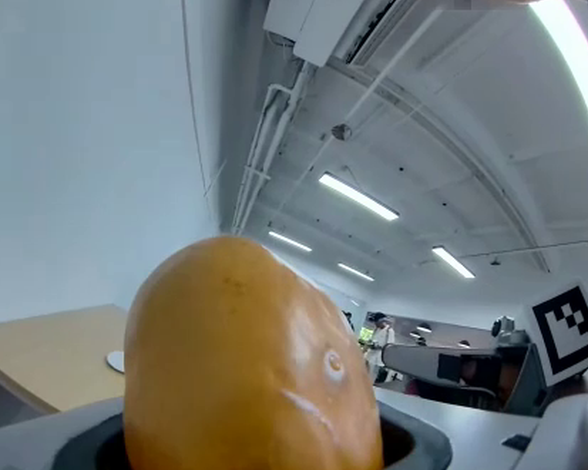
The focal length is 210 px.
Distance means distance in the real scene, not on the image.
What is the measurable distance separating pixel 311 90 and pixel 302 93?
0.642m

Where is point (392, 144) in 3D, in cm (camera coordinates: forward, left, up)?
(278.6, -128.9, 120.1)

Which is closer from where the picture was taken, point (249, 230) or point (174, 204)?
point (174, 204)

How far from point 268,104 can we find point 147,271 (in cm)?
175.0

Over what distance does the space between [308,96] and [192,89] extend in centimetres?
179.3

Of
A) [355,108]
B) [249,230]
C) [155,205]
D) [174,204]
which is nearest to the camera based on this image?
[155,205]

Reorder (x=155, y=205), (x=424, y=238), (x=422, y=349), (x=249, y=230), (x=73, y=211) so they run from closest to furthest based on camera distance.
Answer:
1. (x=422, y=349)
2. (x=73, y=211)
3. (x=155, y=205)
4. (x=424, y=238)
5. (x=249, y=230)

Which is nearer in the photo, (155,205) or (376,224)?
(155,205)

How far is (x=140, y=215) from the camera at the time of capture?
106.9 cm

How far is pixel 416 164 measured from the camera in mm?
2906

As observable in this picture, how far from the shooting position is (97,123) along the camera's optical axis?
0.522 metres

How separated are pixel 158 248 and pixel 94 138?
1.208 m

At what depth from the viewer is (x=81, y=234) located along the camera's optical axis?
1.973 ft

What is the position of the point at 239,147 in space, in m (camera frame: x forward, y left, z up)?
(3.351, 0.814, 1.419)

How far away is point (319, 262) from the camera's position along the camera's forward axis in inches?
228.00

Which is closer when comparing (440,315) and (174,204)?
(174,204)

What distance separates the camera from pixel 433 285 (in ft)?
16.598

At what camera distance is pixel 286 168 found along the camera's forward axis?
4.193m

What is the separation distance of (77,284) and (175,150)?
992mm

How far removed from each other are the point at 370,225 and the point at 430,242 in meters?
1.357

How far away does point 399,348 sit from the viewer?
6.94 inches

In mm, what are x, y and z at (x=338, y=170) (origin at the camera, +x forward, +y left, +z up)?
(3678, -740, 1084)

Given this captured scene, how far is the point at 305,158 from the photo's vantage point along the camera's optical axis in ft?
12.243
